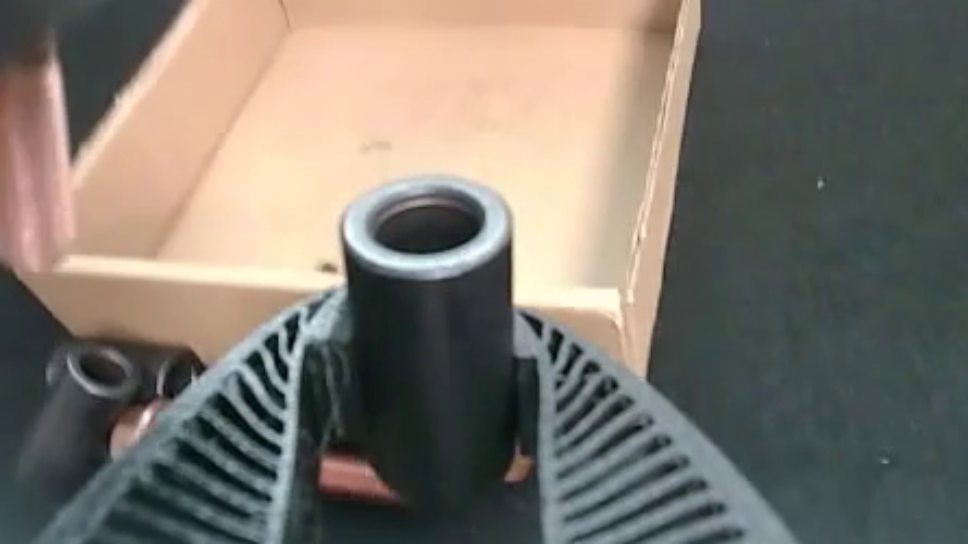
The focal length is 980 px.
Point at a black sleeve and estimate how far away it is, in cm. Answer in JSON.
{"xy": [425, 338], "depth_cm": 10.8}
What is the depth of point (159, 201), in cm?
29.2
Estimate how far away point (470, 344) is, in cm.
11.0
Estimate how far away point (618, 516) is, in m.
0.09
